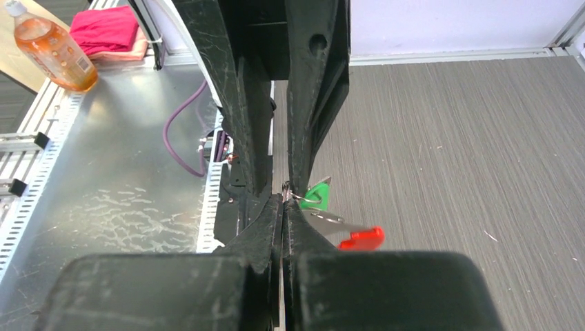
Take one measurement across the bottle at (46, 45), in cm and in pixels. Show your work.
Real size ≈ 9.5 cm
Edge pixels: (32, 60), (64, 29)
Apparent size = √((64 − 32)² + (60 − 29)²) = 45 px
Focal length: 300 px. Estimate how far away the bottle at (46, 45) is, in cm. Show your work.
Distance from the camera = focal length × real size / apparent size = 300 × 9.5 / 45 = 63.3 cm
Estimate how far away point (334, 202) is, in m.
0.55
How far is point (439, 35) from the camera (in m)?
0.75
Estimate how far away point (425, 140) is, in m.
0.60
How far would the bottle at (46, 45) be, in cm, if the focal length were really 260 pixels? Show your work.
Distance from the camera = focal length × real size / apparent size = 260 × 9.5 / 45 = 54.9 cm
